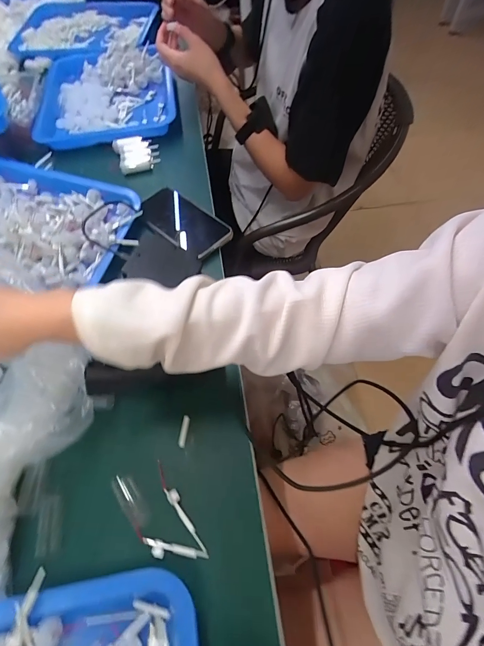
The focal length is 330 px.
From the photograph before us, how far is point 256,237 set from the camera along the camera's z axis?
2.281 ft

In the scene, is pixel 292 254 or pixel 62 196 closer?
pixel 62 196

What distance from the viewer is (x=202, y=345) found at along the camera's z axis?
0.26 meters

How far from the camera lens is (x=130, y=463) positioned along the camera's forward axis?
34.1 centimetres

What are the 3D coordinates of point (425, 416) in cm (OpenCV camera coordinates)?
(16.7, 8.5, 29.8)

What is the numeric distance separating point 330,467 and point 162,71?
831 mm

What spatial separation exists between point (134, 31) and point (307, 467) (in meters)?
1.10

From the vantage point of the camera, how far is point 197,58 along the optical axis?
1.803ft

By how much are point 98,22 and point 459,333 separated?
1.11m

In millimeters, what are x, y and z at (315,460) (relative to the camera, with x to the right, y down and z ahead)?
(116, 218, 521)

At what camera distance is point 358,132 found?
1.939ft

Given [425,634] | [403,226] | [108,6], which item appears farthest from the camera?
[403,226]

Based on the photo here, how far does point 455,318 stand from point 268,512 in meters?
0.37

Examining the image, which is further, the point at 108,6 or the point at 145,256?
the point at 108,6

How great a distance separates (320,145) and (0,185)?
2.033 ft

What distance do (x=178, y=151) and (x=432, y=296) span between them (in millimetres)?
526

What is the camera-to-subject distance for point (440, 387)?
253 millimetres

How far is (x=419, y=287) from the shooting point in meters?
0.22

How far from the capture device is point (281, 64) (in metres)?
0.66

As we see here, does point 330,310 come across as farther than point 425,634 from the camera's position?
No

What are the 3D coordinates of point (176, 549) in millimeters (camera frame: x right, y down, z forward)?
(-60, 207, 300)

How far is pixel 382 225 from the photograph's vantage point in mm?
1636

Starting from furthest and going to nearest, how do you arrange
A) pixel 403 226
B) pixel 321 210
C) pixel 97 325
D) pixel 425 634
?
pixel 403 226 → pixel 321 210 → pixel 425 634 → pixel 97 325
